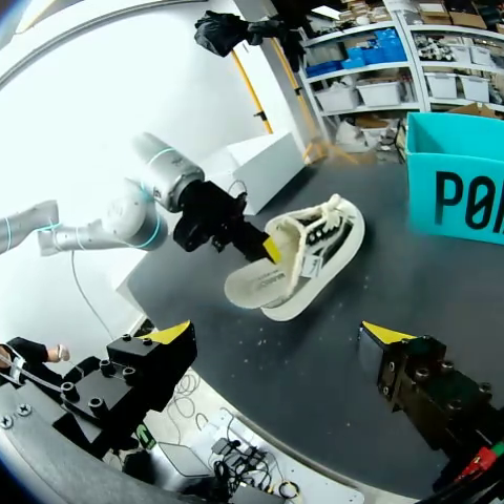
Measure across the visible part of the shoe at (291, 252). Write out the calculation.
Real size ≈ 13.4 cm
Edge pixels: (266, 228), (326, 285)
Apparent size = √((326 - 266)² + (285 - 228)²) = 83 px
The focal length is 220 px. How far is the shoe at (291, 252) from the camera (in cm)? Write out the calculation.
Depth = focal length × real size / apparent size = 220 × 13.4 / 83 = 35.5 cm
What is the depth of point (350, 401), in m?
0.209
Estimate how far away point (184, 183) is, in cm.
32.8
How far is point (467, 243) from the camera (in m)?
0.281
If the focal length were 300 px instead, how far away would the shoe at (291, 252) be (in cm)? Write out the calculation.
Depth = focal length × real size / apparent size = 300 × 13.4 / 83 = 48.4 cm
